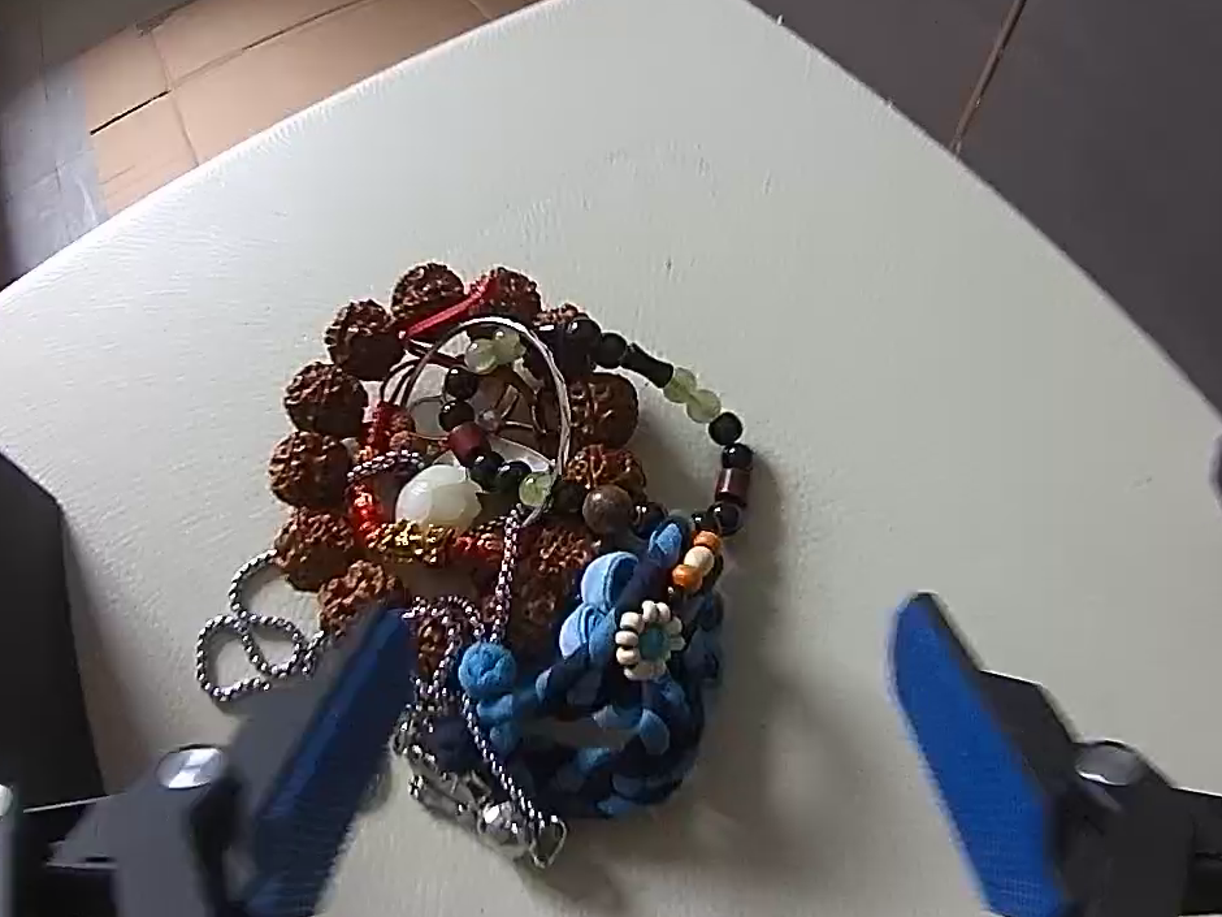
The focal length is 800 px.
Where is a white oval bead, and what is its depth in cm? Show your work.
Position in the image: (440, 498)
Edges: (397, 500), (479, 500)
Span in the image = 479 − 397 = 82 px
Physical span ≈ 1.7 cm
Depth = focal length × physical span ÷ span in the image = 800 × 1.7 ÷ 82 = 16.6 cm
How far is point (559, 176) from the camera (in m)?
0.230
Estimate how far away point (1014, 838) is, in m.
0.068
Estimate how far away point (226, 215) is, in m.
0.218
